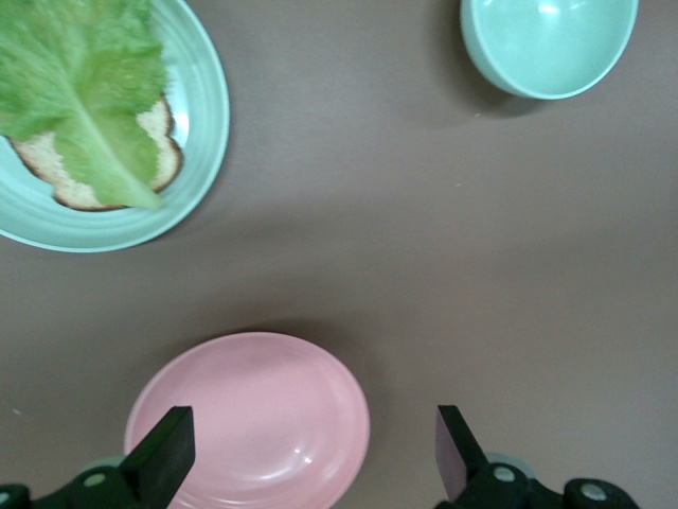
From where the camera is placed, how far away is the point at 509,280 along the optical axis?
0.390 metres

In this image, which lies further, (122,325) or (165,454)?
(122,325)

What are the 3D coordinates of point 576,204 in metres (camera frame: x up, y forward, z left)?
(0.052, 0.389, -0.224)

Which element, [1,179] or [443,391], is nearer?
[1,179]

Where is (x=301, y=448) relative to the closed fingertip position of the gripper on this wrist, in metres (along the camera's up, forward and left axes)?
(-0.113, 0.215, 0.028)

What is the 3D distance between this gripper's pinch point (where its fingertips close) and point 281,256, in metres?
0.192

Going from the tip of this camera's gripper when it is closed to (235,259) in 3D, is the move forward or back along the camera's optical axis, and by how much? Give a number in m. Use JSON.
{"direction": "forward", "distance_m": 0.169}

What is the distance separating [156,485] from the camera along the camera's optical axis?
120 millimetres

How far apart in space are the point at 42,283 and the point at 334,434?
0.890 feet

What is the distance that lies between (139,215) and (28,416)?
187 mm

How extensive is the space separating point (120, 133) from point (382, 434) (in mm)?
339

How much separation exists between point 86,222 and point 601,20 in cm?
41.8

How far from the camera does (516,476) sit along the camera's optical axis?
0.101 meters

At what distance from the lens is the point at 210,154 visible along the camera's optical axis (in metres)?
0.295

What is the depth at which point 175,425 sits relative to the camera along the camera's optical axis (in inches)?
5.28

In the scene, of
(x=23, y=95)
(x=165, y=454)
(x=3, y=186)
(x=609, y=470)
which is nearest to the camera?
(x=165, y=454)

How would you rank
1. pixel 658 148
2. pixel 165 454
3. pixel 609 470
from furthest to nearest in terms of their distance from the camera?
1. pixel 609 470
2. pixel 658 148
3. pixel 165 454

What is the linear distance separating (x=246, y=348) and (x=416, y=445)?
0.201 metres

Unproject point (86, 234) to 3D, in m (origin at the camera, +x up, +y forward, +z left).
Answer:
(0.017, 0.292, 0.183)

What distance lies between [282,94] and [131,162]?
12.1 cm

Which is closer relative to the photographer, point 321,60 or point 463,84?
point 321,60

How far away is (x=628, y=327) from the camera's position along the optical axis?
43.3 centimetres

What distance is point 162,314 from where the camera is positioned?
13.00 inches

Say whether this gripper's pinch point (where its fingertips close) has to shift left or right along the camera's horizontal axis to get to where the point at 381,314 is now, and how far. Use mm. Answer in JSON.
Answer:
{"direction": "right", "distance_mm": 46}

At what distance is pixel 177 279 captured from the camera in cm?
32.7

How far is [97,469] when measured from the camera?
0.350 feet

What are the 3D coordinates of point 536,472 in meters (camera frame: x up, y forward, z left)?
(-0.234, 0.448, -0.214)
